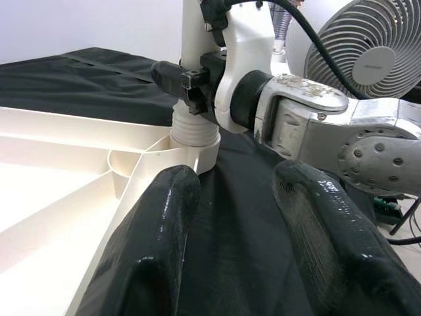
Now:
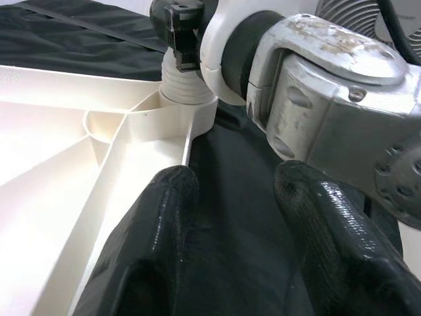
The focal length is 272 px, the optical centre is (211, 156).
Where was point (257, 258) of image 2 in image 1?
[269, 250]
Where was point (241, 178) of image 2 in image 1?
[254, 193]
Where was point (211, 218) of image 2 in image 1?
[232, 221]
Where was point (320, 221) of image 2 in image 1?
on the gripper
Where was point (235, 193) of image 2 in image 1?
[250, 203]
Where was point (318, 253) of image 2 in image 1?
on the gripper
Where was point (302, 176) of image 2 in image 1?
on the gripper
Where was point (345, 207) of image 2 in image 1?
on the gripper
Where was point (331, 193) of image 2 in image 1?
on the gripper
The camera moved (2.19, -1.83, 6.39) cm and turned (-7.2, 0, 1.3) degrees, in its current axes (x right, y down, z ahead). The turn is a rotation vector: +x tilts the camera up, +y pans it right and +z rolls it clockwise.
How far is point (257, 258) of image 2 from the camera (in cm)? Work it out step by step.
Same point in image 1: (269, 250)
Lens distortion: small
Without the rotation = (269, 250) rotated by (7.2, 0, -1.3) degrees = (269, 212)
Disparity in y = 212 - 258 = -46 px
Pixels from centre = 212 - 156 = 56 px
Depth = (focal length × move down - pixels from centre × move ahead) / disparity = (272 × (-1.83) - 56 × 6.39) / (-46) = (-497.76 - 357.84) / (-46) = -855.6 / (-46) = 18.6 cm
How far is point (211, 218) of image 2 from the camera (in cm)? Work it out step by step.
Same point in image 1: (232, 221)
Lens distortion: small
Without the rotation = (232, 221) rotated by (7.2, 0, -1.3) degrees = (233, 185)
Disparity in y = 185 - 218 = -33 px
Pixels from centre = 185 - 156 = 29 px
Depth = (focal length × move down - pixels from centre × move ahead) / disparity = (272 × (-1.83) - 29 × 6.39) / (-33) = (-497.76 - 185.31) / (-33) = -683.07 / (-33) = 20.7 cm
